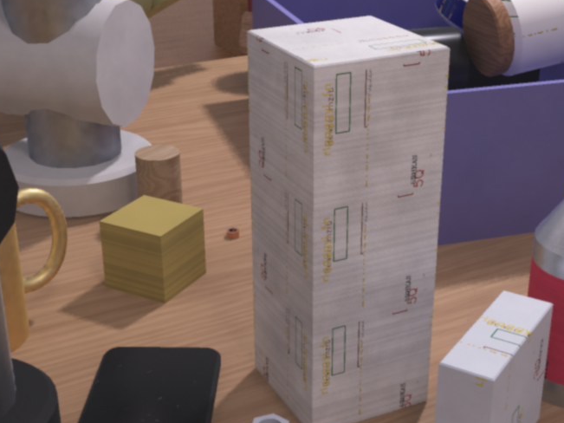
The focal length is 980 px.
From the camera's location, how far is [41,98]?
76.8 centimetres

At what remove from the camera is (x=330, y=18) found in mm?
1065

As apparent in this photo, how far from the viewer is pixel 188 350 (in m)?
0.59

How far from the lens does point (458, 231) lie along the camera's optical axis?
74.1 centimetres

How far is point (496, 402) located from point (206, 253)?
1.053ft

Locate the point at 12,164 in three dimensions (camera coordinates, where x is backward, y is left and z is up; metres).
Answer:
(-0.807, 0.221, 0.039)

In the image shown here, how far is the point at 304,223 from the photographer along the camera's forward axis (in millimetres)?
486

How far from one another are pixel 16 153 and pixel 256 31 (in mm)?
390

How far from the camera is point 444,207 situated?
0.73 metres

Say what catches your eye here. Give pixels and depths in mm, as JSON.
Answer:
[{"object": "cylinder", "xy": [158, 172], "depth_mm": 756}, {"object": "box", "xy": [345, 214], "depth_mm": 483}, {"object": "jar", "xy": [533, 23], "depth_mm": 866}]

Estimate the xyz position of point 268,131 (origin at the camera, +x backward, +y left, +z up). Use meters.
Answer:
(-0.506, 0.007, 0.041)

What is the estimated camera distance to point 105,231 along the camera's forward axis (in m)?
0.67

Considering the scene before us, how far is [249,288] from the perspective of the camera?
68.3 cm

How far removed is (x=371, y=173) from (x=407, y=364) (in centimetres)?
12.2

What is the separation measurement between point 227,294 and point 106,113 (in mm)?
187
